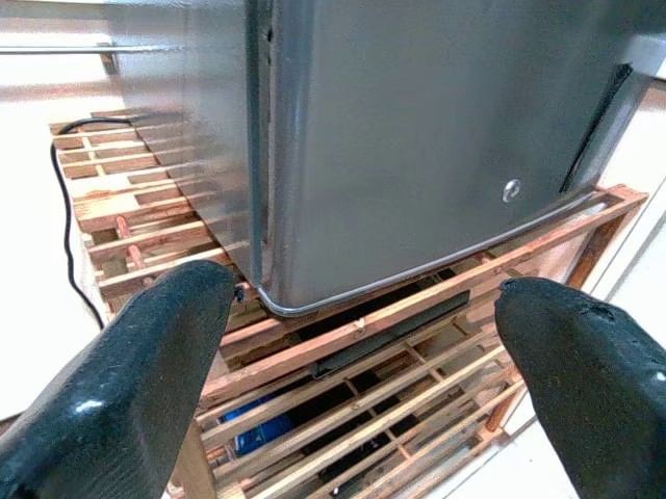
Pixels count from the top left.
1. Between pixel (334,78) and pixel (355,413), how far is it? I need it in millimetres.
345 mm.
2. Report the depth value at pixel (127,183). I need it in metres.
0.408 m.
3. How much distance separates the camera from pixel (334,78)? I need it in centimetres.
20.3 cm.
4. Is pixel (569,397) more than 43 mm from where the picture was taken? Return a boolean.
True
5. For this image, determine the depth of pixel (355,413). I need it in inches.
17.1 in.
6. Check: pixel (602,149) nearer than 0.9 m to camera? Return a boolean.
True
